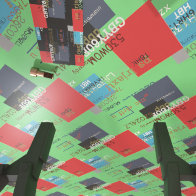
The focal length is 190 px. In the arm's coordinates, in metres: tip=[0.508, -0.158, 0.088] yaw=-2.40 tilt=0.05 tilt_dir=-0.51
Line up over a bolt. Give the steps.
Bolt: at (40, 73)
Spot straight below the gripper: (111, 51)
Error right in the image ≈ -0.092 m
Error up in the image ≈ -0.027 m
Image right, in the arm's axes = (cos(yaw), sin(yaw)) = (cos(-2.40), sin(-2.40)) = (-0.737, -0.675)
Image up, in the arm's axes = (-sin(yaw), cos(yaw)) = (0.675, -0.737)
Move = error right · image right + error up · image up = -0.092 · (-0.737, -0.675) + (-0.027) · (0.675, -0.737) = (0.050, 0.082) m
Target = tip + move = (0.508, -0.158) + (0.050, 0.082) = (0.558, -0.076) m
Distance to move = √(0.050² + 0.082²) = 0.096 m
Already lined up (within 0.02 m)? 0.096 ≥ 0.02, so no
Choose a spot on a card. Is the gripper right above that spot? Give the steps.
Card: at (59, 30)
Spot straight below the gripper: (111, 51)
Error right in the image ≈ -0.058 m
Error up in the image ≈ 0.026 m
Image right, in the arm's axes = (cos(yaw), sin(yaw)) = (cos(-2.40), sin(-2.40)) = (-0.737, -0.675)
Image up, in the arm's axes = (-sin(yaw), cos(yaw)) = (0.675, -0.737)
Move = error right · image right + error up · image up = -0.058 · (-0.737, -0.675) + 0.026 · (0.675, -0.737) = (0.060, 0.020) m
Target = tip + move = (0.508, -0.158) + (0.060, 0.020) = (0.568, -0.138) m
Distance to move = √(0.060² + 0.020²) = 0.063 m
Lined up (within 0.02 m)? 0.063 ≥ 0.02, so no
